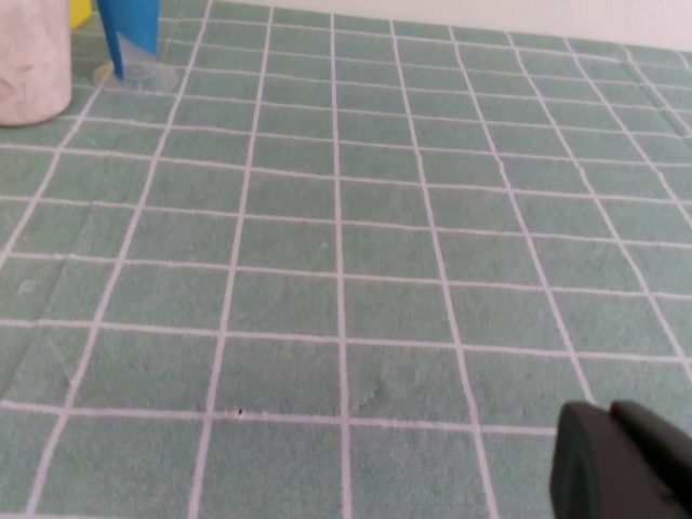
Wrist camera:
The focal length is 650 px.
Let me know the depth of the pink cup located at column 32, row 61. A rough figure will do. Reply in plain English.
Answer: Roughly 0.34 m.
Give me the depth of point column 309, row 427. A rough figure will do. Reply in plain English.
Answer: About 0.24 m from the camera.
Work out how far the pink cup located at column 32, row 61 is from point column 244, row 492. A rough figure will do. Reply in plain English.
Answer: It comes to 0.26 m.
